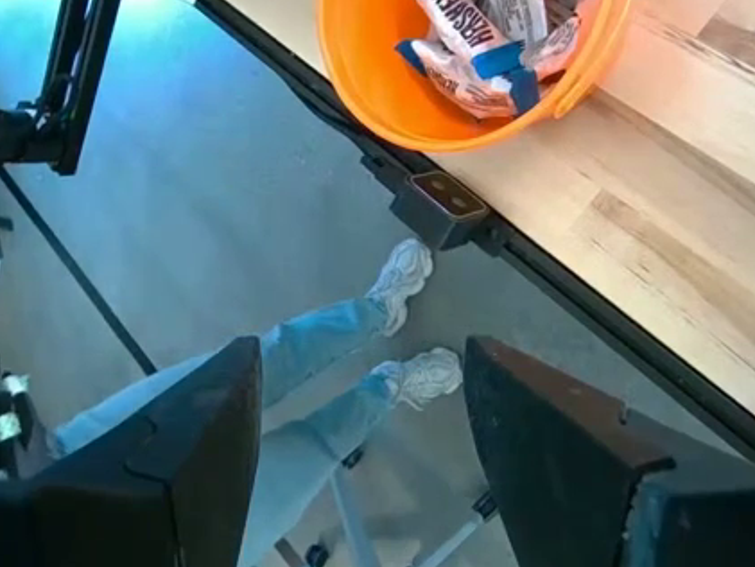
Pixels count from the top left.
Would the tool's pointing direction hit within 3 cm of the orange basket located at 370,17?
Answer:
no
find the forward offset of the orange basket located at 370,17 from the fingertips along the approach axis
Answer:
0.262 m or so.
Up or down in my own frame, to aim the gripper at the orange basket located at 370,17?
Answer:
Go up.
